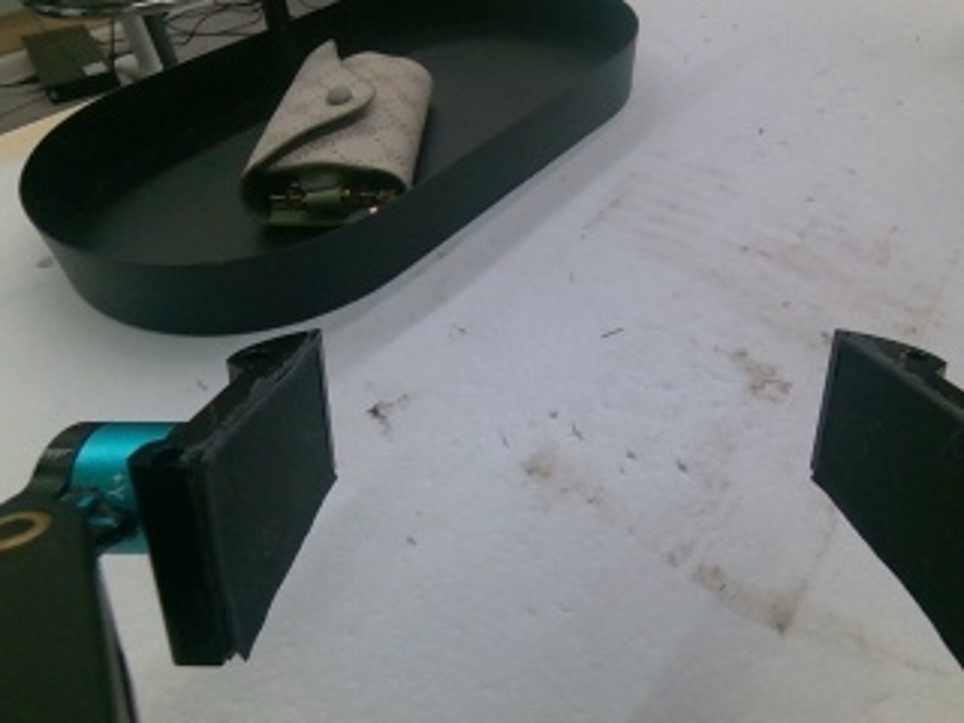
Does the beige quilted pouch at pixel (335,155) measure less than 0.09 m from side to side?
yes
